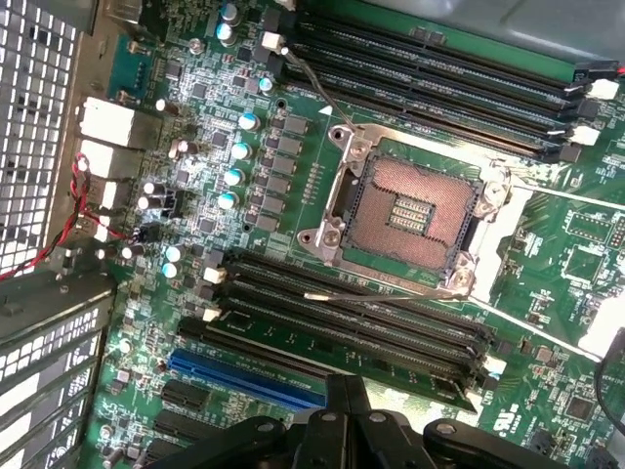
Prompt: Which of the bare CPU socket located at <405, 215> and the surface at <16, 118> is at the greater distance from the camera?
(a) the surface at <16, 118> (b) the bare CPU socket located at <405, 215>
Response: (b) the bare CPU socket located at <405, 215>

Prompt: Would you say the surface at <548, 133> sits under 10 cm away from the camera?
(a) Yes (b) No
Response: (b) No

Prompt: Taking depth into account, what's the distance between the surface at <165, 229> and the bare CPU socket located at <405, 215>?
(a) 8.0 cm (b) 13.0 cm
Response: (b) 13.0 cm

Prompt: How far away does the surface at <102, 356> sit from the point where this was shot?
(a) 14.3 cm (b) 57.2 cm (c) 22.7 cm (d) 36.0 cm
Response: (c) 22.7 cm

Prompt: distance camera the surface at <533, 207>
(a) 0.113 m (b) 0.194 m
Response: (b) 0.194 m

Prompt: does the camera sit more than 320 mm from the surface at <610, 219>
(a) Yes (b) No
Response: (b) No

